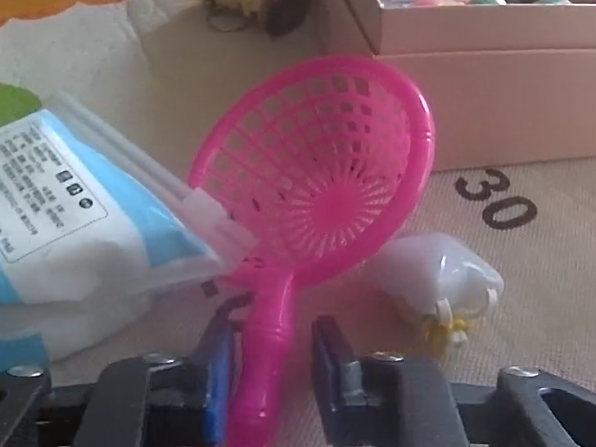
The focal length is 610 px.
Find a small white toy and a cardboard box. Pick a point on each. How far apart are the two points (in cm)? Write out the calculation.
Small white toy: pixel (440, 286), depth ≈ 14.4 cm
Cardboard box: pixel (518, 83), depth ≈ 20.2 cm
Difference in the image plane ≈ 7.6 cm
Depth difference = 20.2 - 14.4 = 5.8 cm
Straight-line distance = √(difference in the image plane² + depth difference²) = √(7.6² + 5.8²) = 9.6 cm
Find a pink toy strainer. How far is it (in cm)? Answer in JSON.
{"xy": [322, 156], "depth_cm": 16.4}
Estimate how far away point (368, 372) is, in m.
0.11
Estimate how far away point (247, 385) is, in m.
0.12
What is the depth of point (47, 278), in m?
0.15
